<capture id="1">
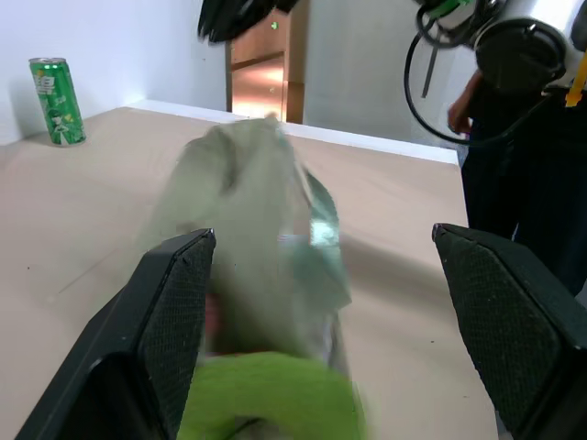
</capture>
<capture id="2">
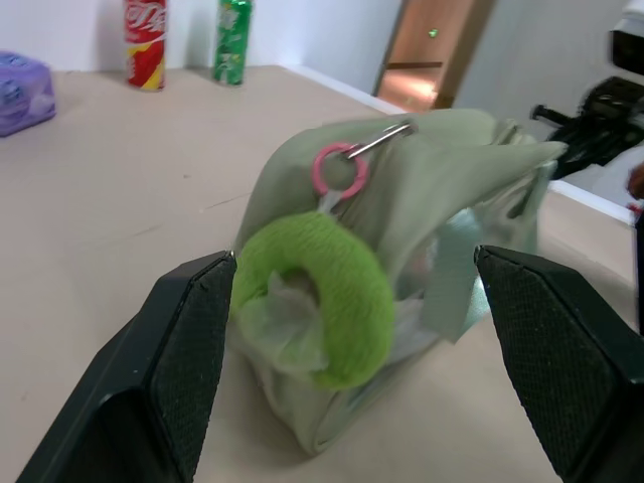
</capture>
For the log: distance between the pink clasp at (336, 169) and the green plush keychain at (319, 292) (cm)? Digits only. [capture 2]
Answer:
5.2
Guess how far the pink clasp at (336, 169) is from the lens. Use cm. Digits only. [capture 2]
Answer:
16.5
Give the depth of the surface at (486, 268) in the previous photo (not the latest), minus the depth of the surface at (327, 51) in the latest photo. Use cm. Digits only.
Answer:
-94.1
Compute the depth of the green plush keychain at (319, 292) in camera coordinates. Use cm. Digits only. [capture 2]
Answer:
15.2
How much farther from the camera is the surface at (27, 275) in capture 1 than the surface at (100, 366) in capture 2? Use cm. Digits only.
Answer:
29.0
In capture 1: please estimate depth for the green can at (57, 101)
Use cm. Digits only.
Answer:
58.5
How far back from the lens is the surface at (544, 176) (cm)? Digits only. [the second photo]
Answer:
20.6
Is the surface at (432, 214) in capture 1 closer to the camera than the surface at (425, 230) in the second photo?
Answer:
No
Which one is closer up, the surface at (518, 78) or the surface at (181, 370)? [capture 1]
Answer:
surface at (181, 370)
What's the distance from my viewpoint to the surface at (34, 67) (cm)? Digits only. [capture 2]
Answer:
39.9
